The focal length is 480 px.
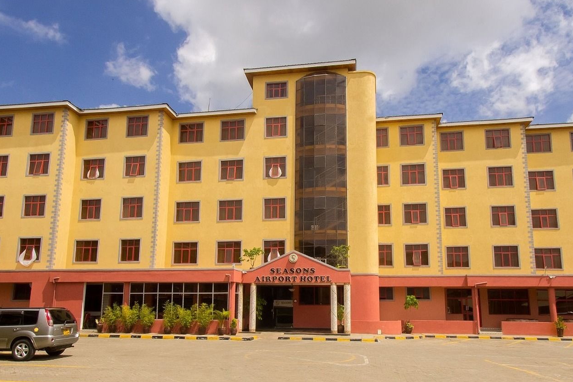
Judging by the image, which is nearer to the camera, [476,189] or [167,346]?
[167,346]

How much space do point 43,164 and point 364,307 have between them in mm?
25872

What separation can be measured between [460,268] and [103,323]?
2588 cm

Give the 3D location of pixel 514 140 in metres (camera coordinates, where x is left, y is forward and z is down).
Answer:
(-17.88, 37.55, -3.93)

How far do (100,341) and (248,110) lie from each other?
19992mm

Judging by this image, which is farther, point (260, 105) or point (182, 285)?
point (260, 105)

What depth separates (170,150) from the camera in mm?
37850

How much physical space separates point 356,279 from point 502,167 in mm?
14997

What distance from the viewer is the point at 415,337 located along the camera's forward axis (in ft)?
96.2

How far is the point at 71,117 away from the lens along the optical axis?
3738 cm

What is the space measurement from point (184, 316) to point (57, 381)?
16.3 m

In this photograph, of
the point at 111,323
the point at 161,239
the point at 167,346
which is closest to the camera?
the point at 167,346

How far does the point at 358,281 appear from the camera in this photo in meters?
33.0

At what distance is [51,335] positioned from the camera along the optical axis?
16962 mm

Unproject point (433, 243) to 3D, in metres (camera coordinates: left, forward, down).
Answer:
(-11.31, 36.17, 4.09)

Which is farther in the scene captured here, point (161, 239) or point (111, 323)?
point (161, 239)

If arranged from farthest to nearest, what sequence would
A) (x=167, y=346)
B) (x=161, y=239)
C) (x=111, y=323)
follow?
(x=161, y=239) → (x=111, y=323) → (x=167, y=346)

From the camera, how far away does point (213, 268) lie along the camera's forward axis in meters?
30.7

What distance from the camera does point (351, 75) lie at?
124 ft

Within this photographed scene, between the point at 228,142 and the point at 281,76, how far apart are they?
266 inches

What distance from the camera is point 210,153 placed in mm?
37429

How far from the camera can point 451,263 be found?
35948 millimetres

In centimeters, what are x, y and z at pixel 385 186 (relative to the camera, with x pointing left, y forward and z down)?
(-791, 3799, -33)
